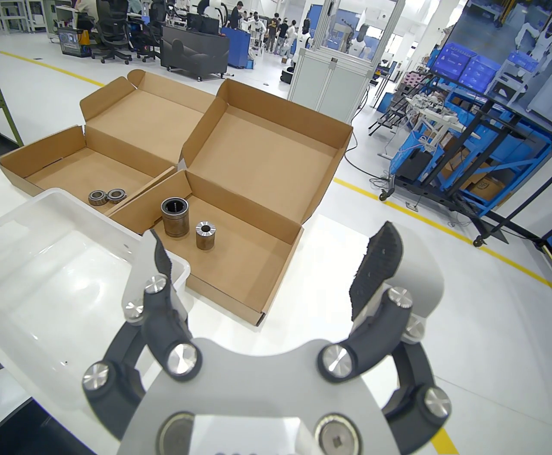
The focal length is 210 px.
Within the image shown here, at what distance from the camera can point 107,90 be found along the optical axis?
0.551 metres

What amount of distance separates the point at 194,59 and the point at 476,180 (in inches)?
146.46

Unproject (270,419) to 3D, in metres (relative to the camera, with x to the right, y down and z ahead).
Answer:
(0.000, 0.048, 0.047)

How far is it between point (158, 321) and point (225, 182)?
1.398 feet

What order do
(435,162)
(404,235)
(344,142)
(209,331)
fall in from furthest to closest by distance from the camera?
(435,162)
(344,142)
(209,331)
(404,235)

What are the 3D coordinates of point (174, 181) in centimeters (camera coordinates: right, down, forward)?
(-21.8, -8.5, 46.7)

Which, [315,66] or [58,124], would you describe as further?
[315,66]

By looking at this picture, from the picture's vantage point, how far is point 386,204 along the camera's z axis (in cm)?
185.5

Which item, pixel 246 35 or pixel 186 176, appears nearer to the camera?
pixel 186 176

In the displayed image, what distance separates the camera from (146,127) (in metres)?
0.546

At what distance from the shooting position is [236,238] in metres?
0.466

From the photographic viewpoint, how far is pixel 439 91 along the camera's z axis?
9.155 feet

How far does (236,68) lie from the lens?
13.118 ft

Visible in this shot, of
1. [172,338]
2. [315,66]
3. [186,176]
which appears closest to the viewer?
[172,338]

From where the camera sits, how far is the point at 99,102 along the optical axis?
0.542 m

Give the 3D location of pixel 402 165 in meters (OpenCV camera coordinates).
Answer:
(1.248, -0.500, 1.887)

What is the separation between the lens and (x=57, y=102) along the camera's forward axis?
68.61 inches

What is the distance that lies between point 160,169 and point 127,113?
8.59 inches

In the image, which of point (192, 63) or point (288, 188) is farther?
point (192, 63)

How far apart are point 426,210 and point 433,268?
236.0 cm

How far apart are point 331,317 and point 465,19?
3.245 m

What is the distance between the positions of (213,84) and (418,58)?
3.588 m

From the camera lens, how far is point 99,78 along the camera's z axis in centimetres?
229.7
